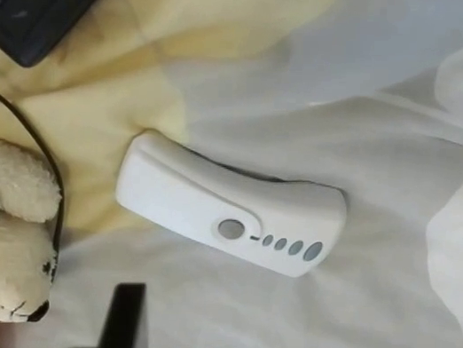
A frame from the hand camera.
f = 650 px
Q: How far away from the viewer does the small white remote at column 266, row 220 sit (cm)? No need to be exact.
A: 36 cm
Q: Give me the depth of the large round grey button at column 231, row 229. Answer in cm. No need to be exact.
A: 37 cm
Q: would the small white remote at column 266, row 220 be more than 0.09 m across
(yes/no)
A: No
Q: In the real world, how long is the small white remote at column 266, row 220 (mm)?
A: 130 mm
